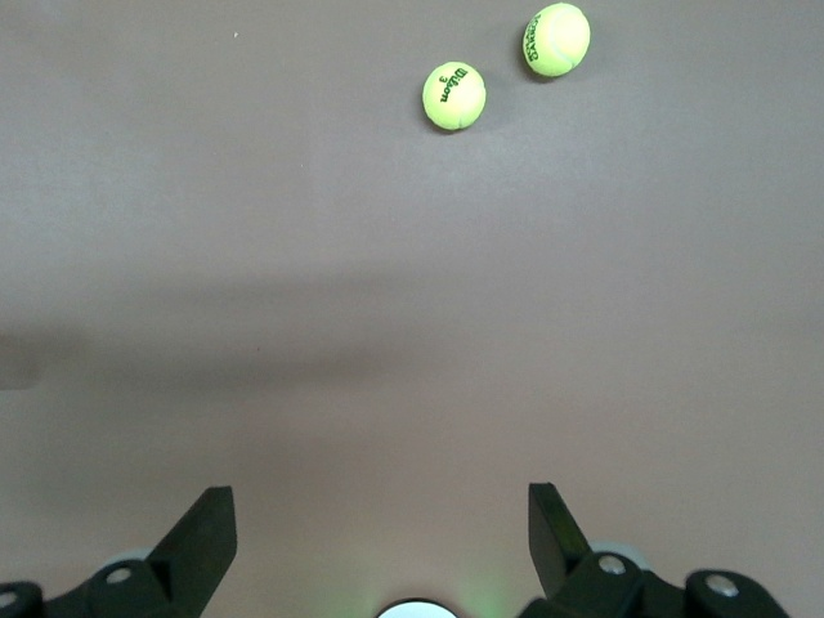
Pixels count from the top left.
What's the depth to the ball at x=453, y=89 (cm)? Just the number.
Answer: 51.6
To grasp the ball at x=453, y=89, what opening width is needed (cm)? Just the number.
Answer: 6.8
